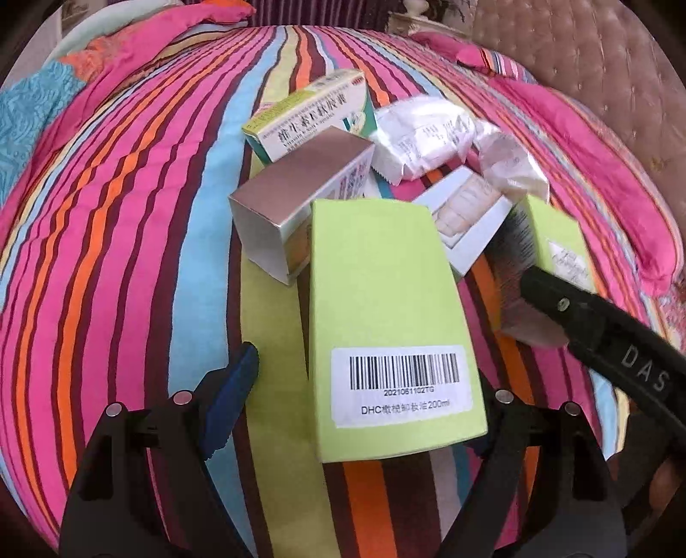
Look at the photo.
The camera's distance to the silver box @ [296, 202] is greater than its distance to the lime green barcode box @ [386, 318] by 2.9 cm.
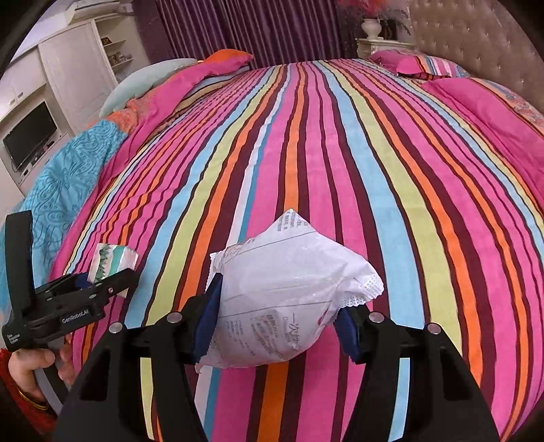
The camera's distance to the point at [208, 114] is greater than its distance to the point at [358, 185] by 31.9 cm.
